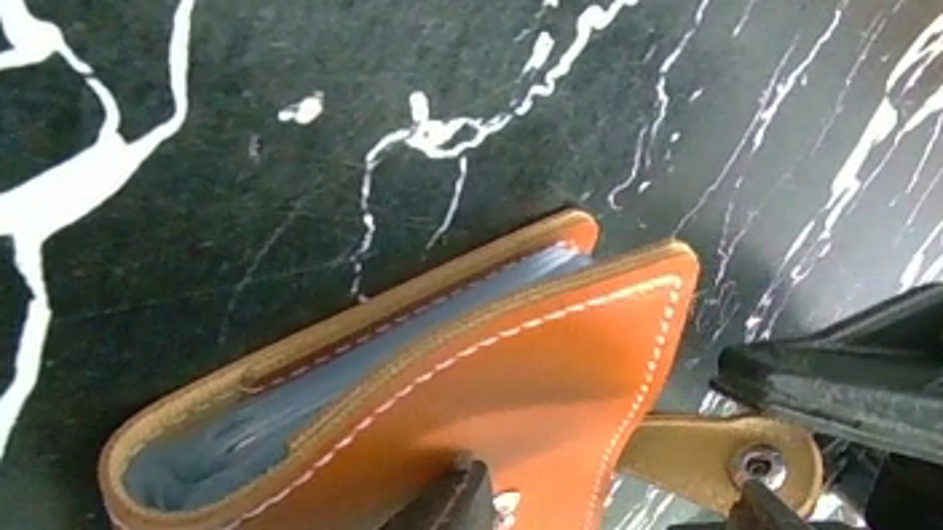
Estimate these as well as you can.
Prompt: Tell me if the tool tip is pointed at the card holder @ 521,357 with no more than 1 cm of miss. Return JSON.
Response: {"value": false}

